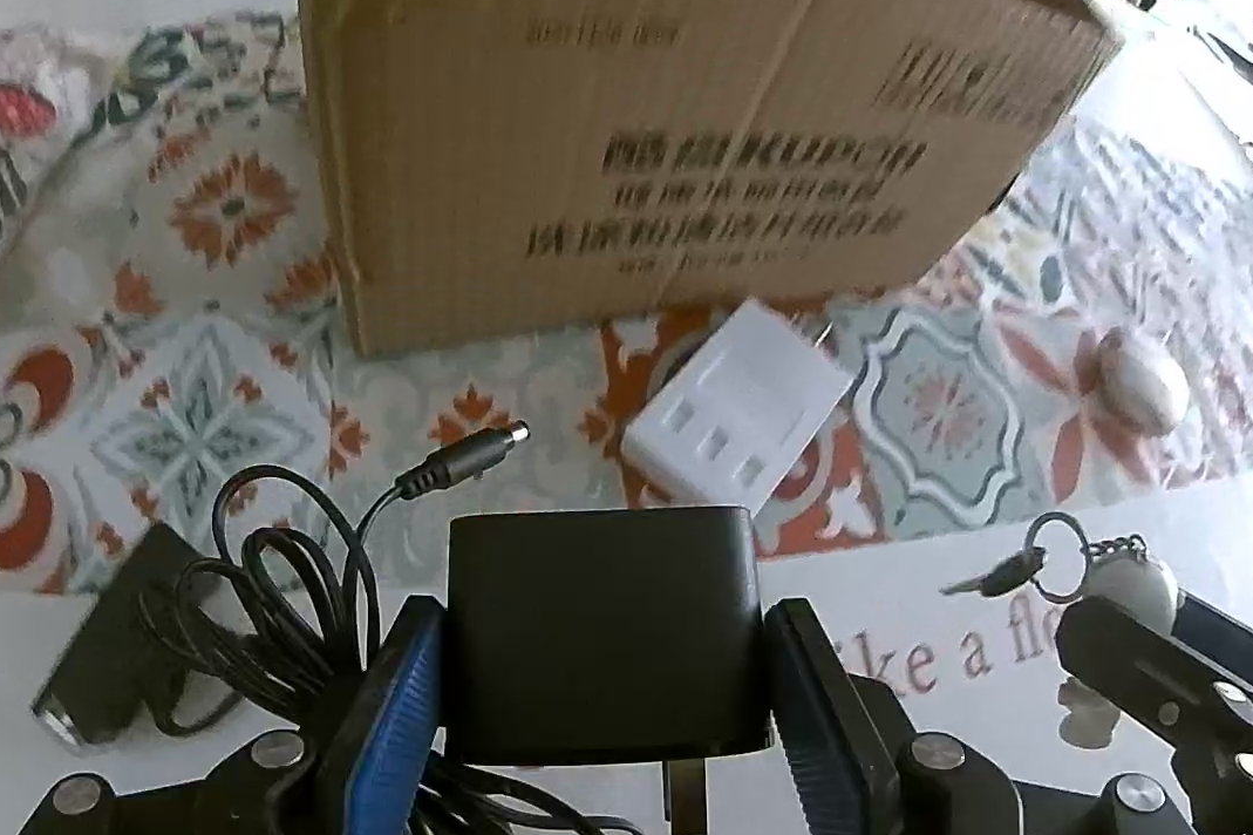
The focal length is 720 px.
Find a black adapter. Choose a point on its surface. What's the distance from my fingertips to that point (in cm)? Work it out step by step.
Where the fingertips would meet: at (605, 620), depth ≈ 13.1 cm
Black adapter: at (598, 638), depth ≈ 11.0 cm
Ahead = object depth − fingertip depth = 11.0 − 13.1 = -2.1 cm
Right of the fingertips ≈ -0.1 cm
Down from the fingertips ≈ -0.3 cm
Straight-line distance = √(ahead² + right² + down²) = √((-2.1)² + (-0.1)² + (-0.3)²) = 2.1 cm
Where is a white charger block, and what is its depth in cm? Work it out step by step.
Position in the image: (754, 394)
Edge pixels: (680, 369), (795, 463)
Apparent size = √((795 − 680)² + (463 − 369)²) = 149 px
True size ≈ 4.8 cm
Distance = focal length × true size / apparent size = 720 × 4.8 / 149 = 23.2 cm
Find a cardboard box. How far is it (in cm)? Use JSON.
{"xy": [637, 40], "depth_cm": 13.4}
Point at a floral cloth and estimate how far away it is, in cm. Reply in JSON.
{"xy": [161, 337], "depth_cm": 21.6}
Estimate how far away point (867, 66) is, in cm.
15.4
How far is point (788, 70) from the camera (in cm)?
15.1
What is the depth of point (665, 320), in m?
0.259
